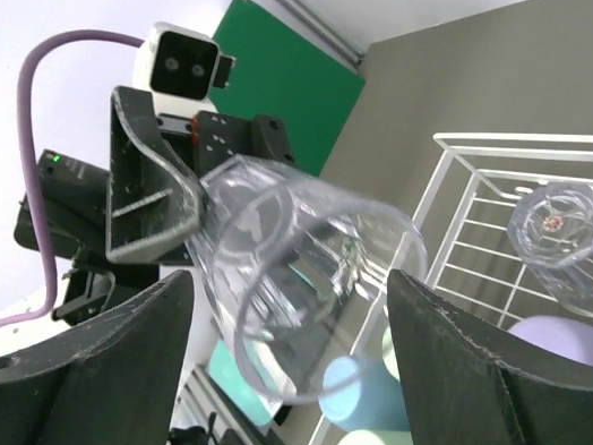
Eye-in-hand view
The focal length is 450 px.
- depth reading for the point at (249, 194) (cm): 16.9
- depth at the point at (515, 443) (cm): 6.3
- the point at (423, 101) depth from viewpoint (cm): 69.0
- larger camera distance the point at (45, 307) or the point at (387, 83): point at (387, 83)
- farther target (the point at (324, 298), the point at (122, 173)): point at (122, 173)
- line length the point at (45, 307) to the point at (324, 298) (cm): 27.3
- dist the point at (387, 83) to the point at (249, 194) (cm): 69.2
